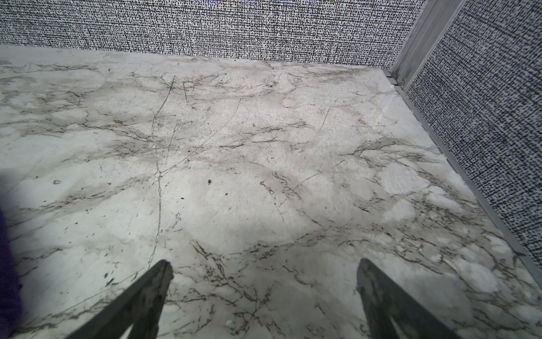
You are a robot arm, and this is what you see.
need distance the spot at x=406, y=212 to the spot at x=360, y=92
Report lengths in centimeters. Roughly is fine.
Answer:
22
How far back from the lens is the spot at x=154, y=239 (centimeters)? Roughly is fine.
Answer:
16
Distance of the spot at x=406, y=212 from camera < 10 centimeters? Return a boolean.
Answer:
False
